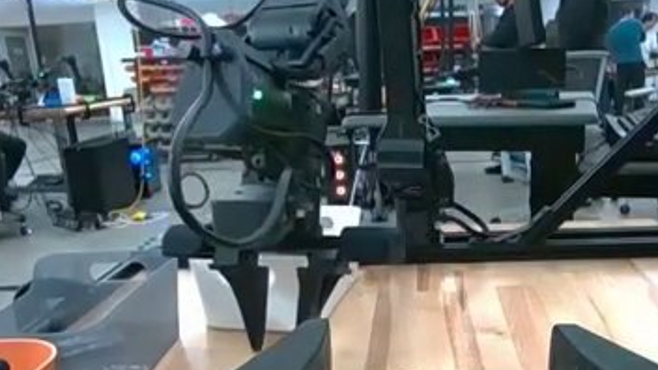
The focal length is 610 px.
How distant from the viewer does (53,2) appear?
14.238 ft

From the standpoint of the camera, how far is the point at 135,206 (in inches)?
145.79

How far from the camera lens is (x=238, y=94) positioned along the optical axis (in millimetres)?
396

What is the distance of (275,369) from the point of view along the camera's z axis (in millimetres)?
83

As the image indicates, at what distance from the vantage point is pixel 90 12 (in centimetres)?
436.0

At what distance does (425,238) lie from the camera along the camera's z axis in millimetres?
701

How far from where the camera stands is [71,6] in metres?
4.345

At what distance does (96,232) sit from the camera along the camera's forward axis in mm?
3256

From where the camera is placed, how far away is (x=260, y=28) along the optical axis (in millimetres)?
410
